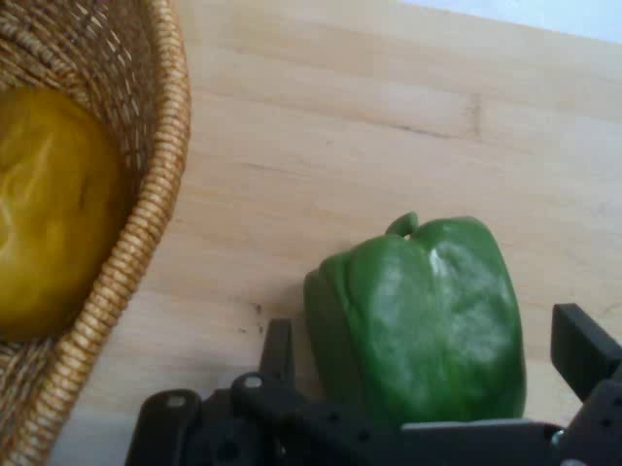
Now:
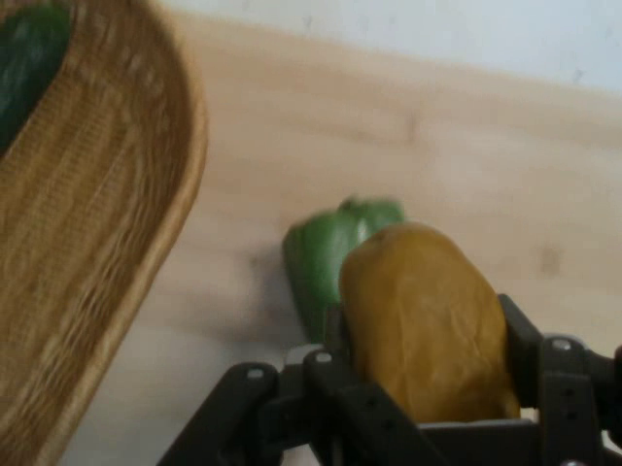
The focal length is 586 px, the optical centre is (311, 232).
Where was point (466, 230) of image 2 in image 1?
[560, 257]
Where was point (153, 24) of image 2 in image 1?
out of view
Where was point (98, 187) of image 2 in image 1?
hidden
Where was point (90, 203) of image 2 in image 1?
hidden
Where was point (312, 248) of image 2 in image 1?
[357, 295]
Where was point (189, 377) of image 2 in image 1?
out of view
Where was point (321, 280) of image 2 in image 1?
[372, 347]
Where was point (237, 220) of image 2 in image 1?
[236, 247]
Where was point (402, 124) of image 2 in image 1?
[464, 109]
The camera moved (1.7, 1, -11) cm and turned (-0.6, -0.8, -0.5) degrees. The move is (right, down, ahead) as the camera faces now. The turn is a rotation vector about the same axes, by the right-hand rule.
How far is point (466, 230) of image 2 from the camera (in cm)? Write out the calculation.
Same point in image 1: (560, 257)
Lens distortion: small
With the camera's turn undone = (560, 257) rotated by (0.6, 0.8, 0.5) degrees = (569, 253)
Parallax in x = 569 - 466 = 103 px
Pixels from centre = 569 - 311 = 258 px
Depth = (focal length * move right - pixels from centre * move ahead) / parallax = (586 * 1.7 - 258 * (-11)) / 103 = (996.2 - (-2838)) / 103 = 3834.2 / 103 = 37.2 cm
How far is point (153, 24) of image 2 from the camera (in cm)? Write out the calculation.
Same point in image 1: out of view, so can't triangulate
Estimated depth: about 31.9 cm
